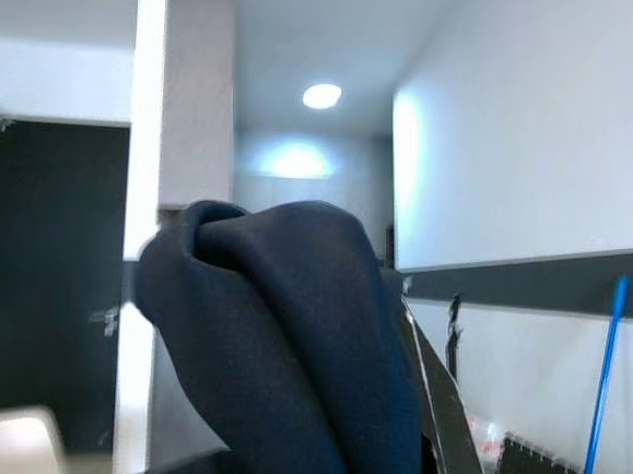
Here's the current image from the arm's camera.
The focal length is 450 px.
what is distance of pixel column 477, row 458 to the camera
67 mm, roughly.
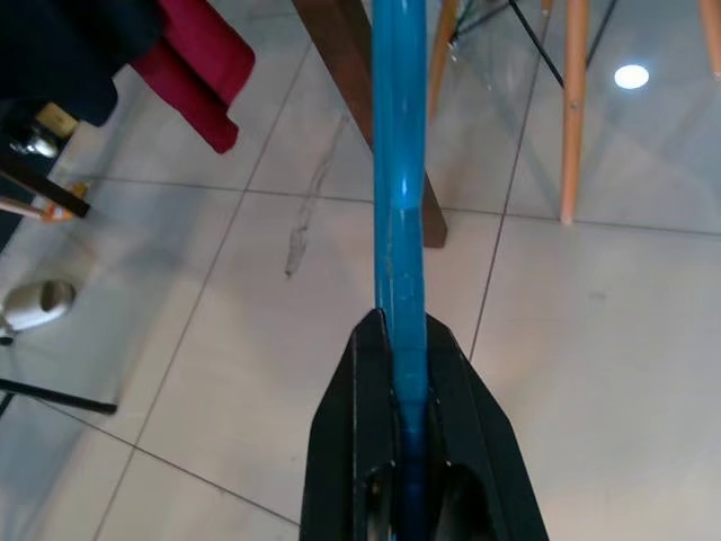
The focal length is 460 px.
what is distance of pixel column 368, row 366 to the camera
78 mm, roughly.
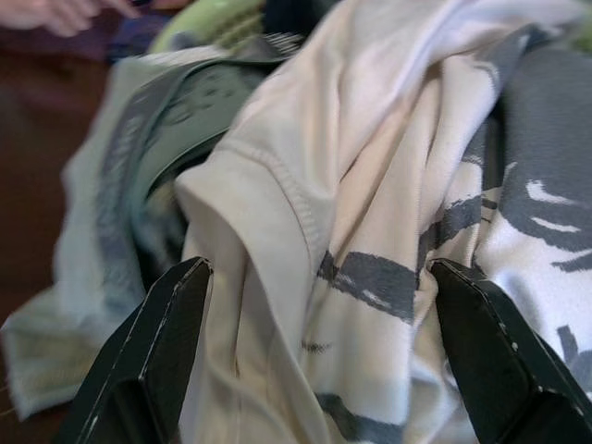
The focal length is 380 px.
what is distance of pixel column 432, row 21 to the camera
128 mm, roughly.
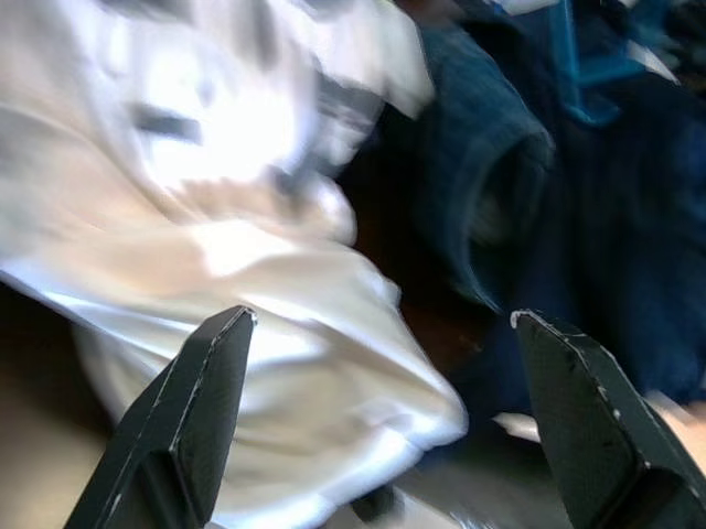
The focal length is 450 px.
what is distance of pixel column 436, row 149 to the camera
251 mm, roughly.
